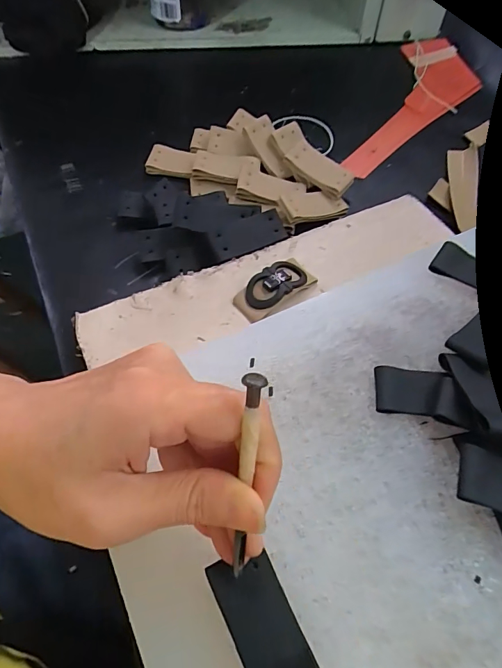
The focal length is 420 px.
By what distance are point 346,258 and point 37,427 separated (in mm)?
258

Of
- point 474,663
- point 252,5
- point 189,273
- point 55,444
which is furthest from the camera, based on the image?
point 252,5

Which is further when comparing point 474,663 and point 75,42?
point 75,42

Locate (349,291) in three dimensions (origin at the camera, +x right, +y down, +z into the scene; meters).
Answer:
(0.067, -0.029, 0.281)

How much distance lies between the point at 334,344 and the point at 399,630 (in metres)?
0.145

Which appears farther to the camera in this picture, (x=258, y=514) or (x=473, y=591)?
(x=473, y=591)

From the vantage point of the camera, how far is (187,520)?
0.480 feet

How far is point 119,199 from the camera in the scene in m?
0.375

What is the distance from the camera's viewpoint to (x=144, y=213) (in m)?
0.364

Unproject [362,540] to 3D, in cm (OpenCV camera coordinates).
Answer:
(5.3, 9.9, 19.8)

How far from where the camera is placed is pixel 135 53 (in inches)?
21.65

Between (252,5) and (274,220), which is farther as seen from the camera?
(252,5)

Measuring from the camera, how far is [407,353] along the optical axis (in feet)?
0.829

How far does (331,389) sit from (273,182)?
0.224 m

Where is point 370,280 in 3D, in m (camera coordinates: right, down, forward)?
(0.083, -0.037, 0.287)

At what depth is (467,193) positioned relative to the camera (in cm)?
39.8

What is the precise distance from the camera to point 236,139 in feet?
1.356

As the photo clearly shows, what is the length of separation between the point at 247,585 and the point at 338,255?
24.1 cm

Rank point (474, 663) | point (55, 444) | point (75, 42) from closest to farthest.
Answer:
point (55, 444)
point (474, 663)
point (75, 42)

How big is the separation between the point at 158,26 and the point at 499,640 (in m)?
0.685

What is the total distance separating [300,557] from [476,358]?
148 mm

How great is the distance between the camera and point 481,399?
0.217 metres

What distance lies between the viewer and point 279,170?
0.400 metres
